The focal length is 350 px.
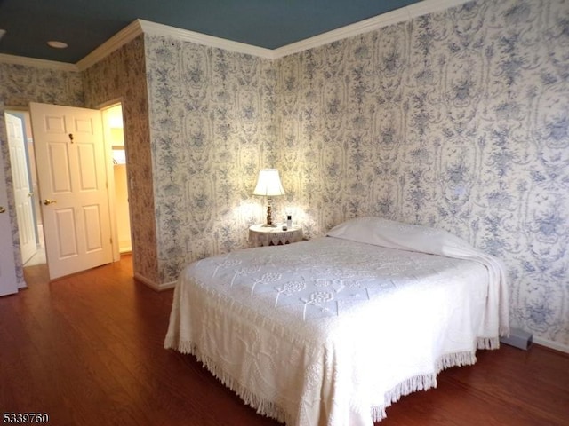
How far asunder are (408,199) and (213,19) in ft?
7.55

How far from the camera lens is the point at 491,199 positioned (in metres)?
2.54

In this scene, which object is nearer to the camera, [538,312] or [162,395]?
[162,395]

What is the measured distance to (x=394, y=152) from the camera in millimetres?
3061

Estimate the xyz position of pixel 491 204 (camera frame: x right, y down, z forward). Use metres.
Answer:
(1.48, -0.06, 2.54)

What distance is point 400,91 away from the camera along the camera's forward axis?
2.97 meters

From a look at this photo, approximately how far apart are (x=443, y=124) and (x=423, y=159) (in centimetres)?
30

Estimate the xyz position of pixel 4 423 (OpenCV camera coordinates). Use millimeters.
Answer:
(-1399, 1056, 1772)

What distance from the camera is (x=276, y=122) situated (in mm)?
4215

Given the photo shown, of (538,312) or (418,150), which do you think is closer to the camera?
(538,312)

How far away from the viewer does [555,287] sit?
7.66 feet

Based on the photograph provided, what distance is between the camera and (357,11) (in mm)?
2938

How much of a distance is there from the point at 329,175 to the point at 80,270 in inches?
122

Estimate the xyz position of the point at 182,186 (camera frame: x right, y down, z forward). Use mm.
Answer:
(-1029, -265, 3582)

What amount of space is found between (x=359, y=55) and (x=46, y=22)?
2764mm

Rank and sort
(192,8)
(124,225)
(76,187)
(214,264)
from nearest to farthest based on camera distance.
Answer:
(214,264) → (192,8) → (76,187) → (124,225)

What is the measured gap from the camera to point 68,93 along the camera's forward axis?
4.43 meters

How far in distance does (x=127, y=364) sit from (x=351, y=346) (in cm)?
157

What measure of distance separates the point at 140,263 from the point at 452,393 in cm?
314

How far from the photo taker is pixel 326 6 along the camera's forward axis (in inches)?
112

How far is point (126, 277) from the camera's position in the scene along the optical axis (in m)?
3.99

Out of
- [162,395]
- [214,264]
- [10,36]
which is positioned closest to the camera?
[162,395]

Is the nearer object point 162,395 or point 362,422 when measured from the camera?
point 362,422
